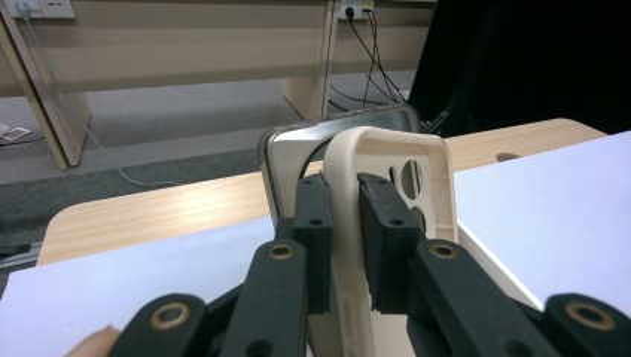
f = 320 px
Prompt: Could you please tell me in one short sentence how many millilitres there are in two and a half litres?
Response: There are 2,500 millilitres in two and a half litres.

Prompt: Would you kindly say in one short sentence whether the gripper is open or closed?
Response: The gripper is closed on the edge of a beige case.

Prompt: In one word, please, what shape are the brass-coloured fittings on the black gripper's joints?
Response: Round

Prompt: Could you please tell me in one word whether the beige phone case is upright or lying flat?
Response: Upright

Prompt: The case at pixel <395, 149> and the spot at <112, 231>: distance in m?
Response: 0.27 meters

